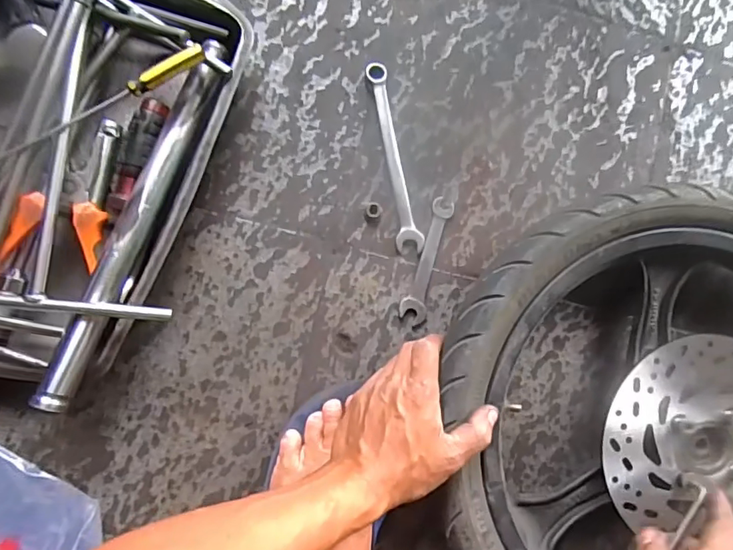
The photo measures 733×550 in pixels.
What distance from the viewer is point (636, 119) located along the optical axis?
1.713 feet

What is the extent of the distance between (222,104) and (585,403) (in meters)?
0.439

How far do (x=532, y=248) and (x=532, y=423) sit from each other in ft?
0.602

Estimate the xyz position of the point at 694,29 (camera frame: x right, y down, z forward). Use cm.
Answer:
(35.7, -26.7, 53.2)

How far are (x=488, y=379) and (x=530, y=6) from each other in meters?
0.385

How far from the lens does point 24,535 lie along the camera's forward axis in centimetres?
45.7

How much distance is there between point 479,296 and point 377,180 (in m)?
0.155

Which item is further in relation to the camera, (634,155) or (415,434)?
(634,155)

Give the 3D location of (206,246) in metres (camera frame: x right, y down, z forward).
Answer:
(-0.146, -0.027, 0.490)

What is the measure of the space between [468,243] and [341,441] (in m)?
0.221

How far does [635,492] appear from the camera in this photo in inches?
16.03

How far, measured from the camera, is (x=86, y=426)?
0.474 metres

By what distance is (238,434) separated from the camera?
48.1 centimetres

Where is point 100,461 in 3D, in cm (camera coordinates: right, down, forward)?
(-23.0, 16.2, 47.3)

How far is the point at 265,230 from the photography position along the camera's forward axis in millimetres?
494

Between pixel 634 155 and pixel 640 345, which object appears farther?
pixel 634 155

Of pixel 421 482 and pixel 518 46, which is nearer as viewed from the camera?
pixel 421 482

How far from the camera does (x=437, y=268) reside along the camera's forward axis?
1.640 feet

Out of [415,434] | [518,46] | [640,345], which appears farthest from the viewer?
[518,46]

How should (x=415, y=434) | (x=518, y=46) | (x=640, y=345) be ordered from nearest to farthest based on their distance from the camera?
(x=415, y=434)
(x=640, y=345)
(x=518, y=46)

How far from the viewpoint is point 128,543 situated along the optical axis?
291 mm

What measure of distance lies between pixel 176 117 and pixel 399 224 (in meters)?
0.216

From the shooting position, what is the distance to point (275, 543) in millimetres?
324
